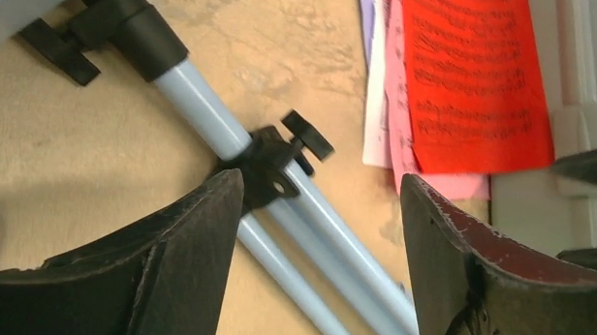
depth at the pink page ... 41.2 cm
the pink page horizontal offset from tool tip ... Right by 12.2 cm
